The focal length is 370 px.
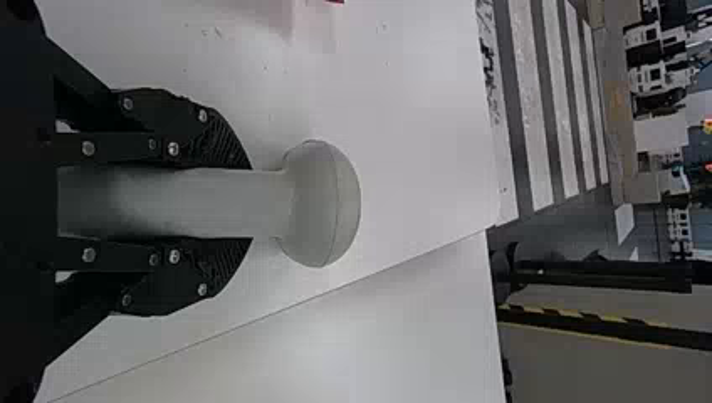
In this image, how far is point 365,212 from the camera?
30.2cm

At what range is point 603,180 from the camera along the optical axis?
16.260 feet

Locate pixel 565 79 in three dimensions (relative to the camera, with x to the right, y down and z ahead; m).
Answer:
(2.155, -1.276, 3.839)

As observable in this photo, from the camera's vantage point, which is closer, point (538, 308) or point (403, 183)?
point (403, 183)

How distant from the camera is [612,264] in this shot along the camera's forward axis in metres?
2.096

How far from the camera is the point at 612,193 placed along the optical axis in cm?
537.8

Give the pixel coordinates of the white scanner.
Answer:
(321, 204)

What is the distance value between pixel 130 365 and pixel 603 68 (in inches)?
272.28

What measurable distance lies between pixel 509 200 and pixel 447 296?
2219 mm

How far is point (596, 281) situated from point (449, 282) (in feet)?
5.655

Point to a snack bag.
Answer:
(335, 2)

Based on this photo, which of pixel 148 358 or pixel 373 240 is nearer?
pixel 148 358

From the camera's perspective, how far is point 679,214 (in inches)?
435.41

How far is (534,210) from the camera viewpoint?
2835mm

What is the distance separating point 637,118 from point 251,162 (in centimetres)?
894.9

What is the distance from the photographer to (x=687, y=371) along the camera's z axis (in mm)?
1620

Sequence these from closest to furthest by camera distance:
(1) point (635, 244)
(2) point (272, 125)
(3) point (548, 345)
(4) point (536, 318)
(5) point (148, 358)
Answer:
1. (5) point (148, 358)
2. (2) point (272, 125)
3. (4) point (536, 318)
4. (3) point (548, 345)
5. (1) point (635, 244)

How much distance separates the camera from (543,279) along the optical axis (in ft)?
6.470

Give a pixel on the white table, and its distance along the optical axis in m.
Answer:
(403,101), 0.352 m

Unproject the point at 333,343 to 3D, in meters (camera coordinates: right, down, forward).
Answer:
(-0.025, 0.125, 0.317)
